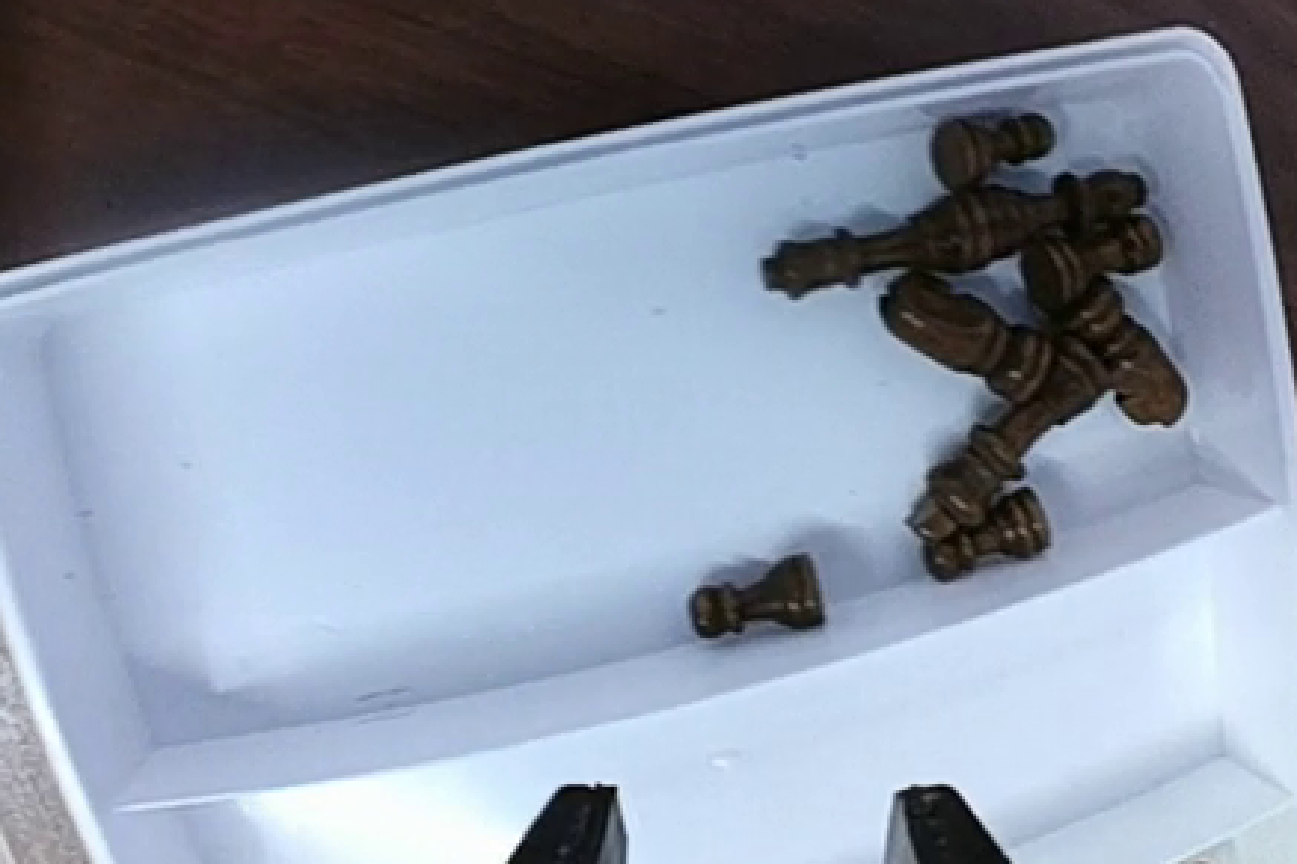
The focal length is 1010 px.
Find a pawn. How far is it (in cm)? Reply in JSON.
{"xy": [787, 601], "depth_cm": 20.1}
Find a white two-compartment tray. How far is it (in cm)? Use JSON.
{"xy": [357, 485], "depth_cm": 19.8}
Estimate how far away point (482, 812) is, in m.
0.200
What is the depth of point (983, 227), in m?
0.208
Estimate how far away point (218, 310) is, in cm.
19.3
